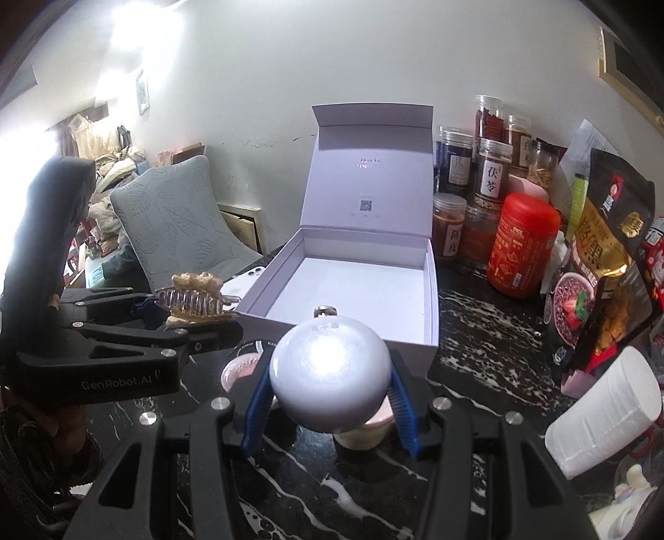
<question>how far the spot at (496, 288) from the spot at (304, 364)
[cm] Answer in JSON.</question>
<answer>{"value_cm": 39.7}</answer>
<question>Check whether the distance from the camera to the spot at (355, 128) is below 70cm. Answer in JSON.</question>
<answer>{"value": true}</answer>
<question>Does the spot at (441, 431) appear closer to the camera than the spot at (459, 135) in this picture? Answer in JSON.</question>
<answer>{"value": true}</answer>
<question>which of the spot at (304, 364) and the spot at (496, 288) does the camera see from farther away
Answer in JSON.</question>
<answer>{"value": "spot at (496, 288)"}</answer>
<question>What distance is there between the spot at (355, 128) and the spot at (155, 273)? [cm] Answer in JSON.</question>
<answer>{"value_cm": 77.0}</answer>
<question>Is the spot at (155, 273) less than 40cm out from the lens? Answer in JSON.</question>
<answer>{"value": false}</answer>
<question>Distance from the spot at (441, 431) to the spot at (459, 135)? [cm] Answer in JSON.</question>
<answer>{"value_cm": 44.6}</answer>
<question>please estimate depth for the spot at (372, 428)
[cm] Answer in JSON.</question>
<answer>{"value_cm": 16.2}</answer>
